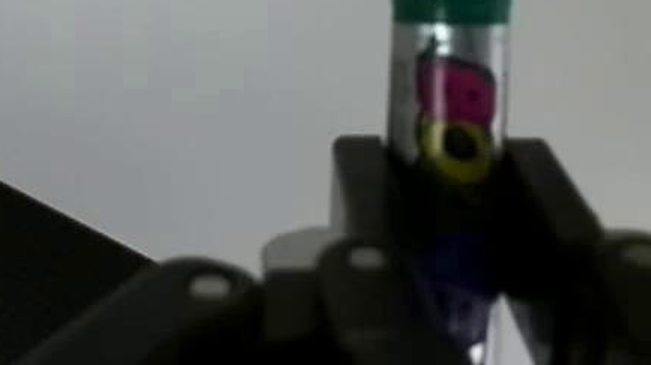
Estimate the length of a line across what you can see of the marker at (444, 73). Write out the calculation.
Physical size ≈ 1.6 cm
Edge pixels: (389, 71), (505, 76)
Size in pixels = √((505 − 389)² + (76 − 71)²) = 116 px
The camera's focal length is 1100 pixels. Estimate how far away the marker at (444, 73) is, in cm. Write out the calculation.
Depth = focal length × physical size / size in pixels = 1100 × 1.6 / 116 = 15.2 cm
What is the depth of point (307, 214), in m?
0.50
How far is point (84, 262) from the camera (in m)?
1.00
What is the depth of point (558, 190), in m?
0.15
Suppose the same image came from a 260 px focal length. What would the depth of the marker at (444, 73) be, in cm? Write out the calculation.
Depth = focal length × physical size / size in pixels = 260 × 1.6 / 116 = 3.6 cm
